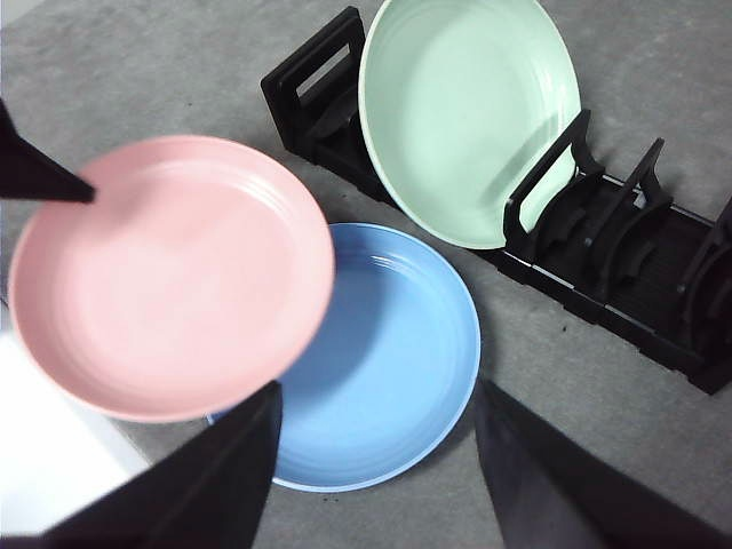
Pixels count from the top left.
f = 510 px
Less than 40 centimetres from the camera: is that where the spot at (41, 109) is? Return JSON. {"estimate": false}
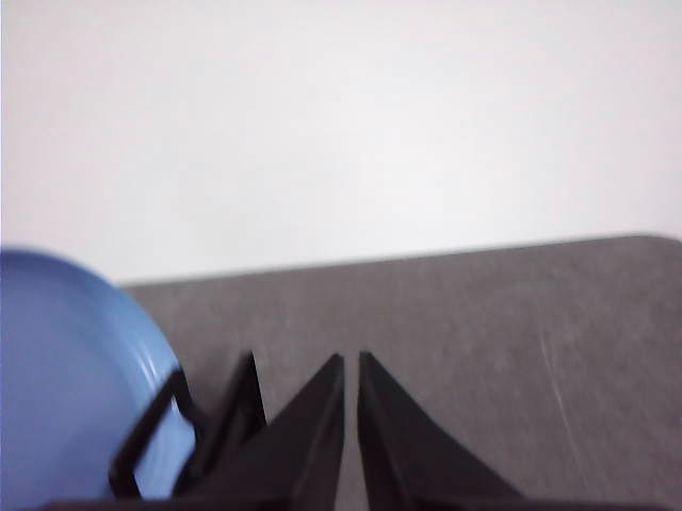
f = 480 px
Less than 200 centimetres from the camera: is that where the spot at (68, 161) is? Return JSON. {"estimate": true}
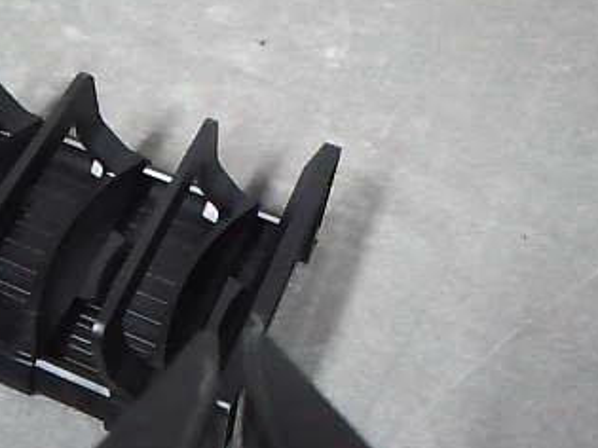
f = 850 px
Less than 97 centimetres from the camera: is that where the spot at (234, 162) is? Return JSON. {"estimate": true}
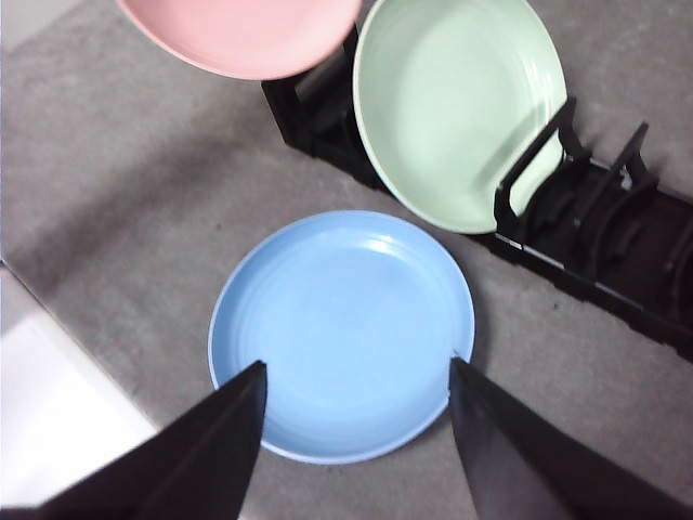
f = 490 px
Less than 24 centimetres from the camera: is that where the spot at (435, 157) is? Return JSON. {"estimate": false}
